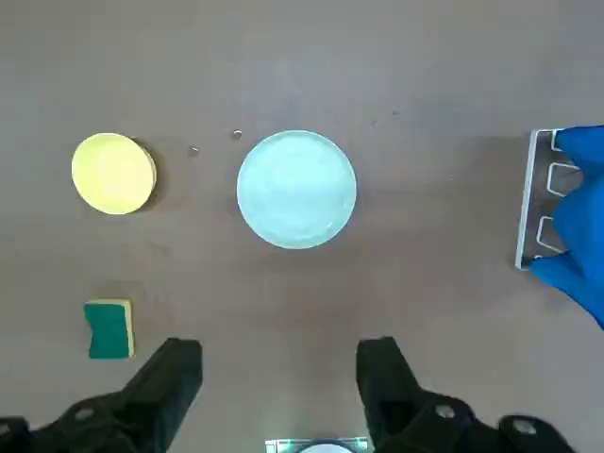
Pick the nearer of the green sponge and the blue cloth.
The blue cloth.
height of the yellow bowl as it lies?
40 mm.
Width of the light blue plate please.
183 mm.
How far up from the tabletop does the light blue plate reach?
15 mm.
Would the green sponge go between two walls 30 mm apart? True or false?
False.
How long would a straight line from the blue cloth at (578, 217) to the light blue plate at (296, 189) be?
384 mm.
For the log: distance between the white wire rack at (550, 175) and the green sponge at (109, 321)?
754 mm.
